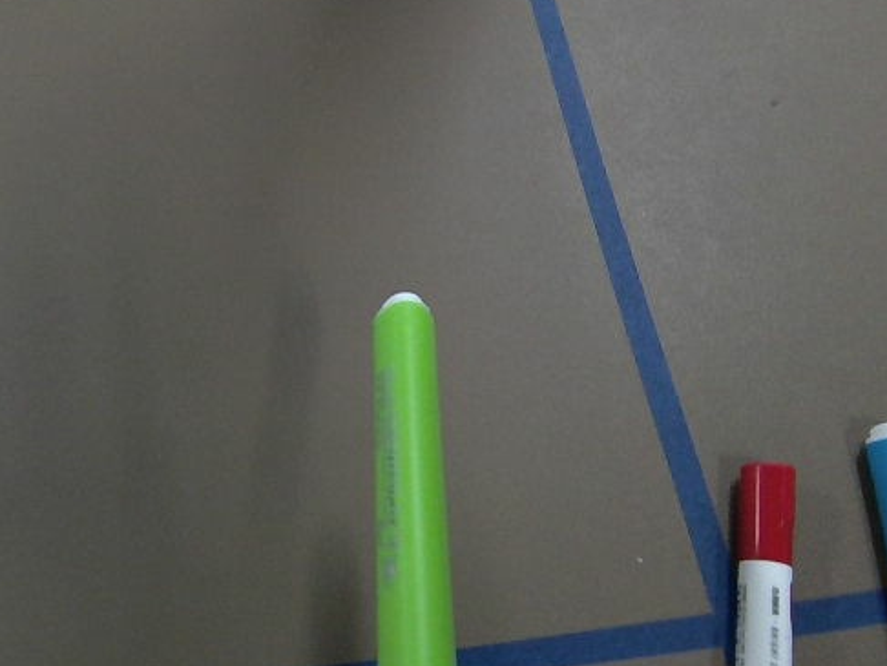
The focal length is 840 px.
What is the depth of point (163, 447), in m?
0.31
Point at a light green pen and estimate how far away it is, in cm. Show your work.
Location: (417, 634)
Edges: (377, 544), (448, 539)
Size in the image = sqrt((448 - 377)^2 + (544 - 539)^2) = 71 px
True size: about 1.4 cm
Distance = focal length * true size / size in the image = 840 * 1.4 / 71 = 16.6 cm
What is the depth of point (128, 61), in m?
0.38
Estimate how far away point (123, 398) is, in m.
0.32
